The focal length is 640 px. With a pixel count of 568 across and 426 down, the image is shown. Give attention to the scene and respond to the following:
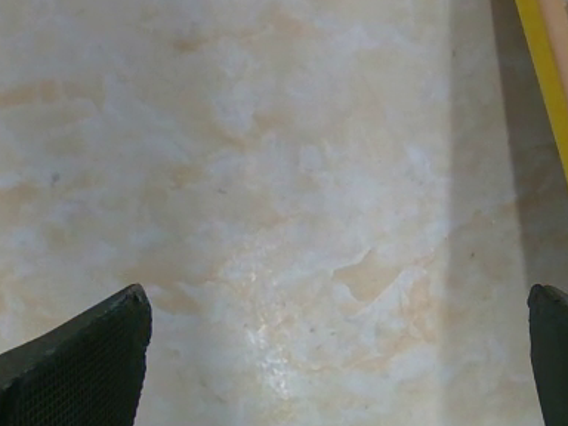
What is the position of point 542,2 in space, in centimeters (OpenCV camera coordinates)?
(13.7, -11.2, 32.7)

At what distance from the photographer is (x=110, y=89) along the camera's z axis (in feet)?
1.172

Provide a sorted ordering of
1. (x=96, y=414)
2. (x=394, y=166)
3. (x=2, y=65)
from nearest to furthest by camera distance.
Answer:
1. (x=96, y=414)
2. (x=2, y=65)
3. (x=394, y=166)

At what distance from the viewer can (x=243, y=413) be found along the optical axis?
0.386 meters

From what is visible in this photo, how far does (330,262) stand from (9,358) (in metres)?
0.287

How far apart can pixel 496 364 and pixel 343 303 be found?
11.1 centimetres

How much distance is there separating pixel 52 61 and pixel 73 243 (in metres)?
0.098

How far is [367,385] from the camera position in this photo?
0.393 meters

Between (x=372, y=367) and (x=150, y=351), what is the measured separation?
0.437 ft

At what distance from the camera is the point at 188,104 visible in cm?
36.3

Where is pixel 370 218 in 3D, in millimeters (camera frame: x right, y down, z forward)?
(53, 3, 382)

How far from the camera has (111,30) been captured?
0.354m

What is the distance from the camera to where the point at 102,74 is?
35.6 cm

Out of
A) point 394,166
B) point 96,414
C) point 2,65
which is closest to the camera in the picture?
point 96,414

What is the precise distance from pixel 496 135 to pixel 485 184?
0.031m

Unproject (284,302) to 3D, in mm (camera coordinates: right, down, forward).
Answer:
(1, 53, 381)

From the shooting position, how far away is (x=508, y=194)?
39.0cm

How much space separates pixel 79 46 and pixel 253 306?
173 millimetres

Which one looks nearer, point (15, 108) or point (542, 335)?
point (542, 335)

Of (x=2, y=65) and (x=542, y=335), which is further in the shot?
(x=2, y=65)

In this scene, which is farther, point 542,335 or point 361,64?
point 361,64

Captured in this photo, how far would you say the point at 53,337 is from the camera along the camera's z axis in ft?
0.375

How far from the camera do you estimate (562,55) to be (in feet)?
1.045
